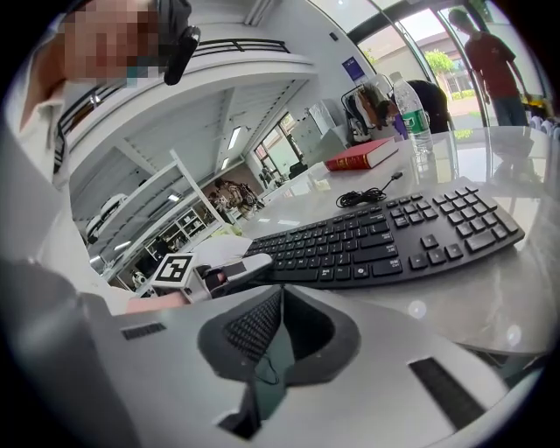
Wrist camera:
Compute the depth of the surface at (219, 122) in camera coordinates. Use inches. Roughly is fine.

About 103 inches

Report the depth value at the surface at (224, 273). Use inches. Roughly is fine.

About 7 inches

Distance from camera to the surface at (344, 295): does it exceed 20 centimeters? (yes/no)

No

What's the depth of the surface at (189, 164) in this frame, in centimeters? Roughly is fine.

About 352 centimeters

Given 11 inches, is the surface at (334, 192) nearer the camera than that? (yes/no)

No

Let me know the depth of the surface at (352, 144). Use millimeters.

About 2332 millimeters

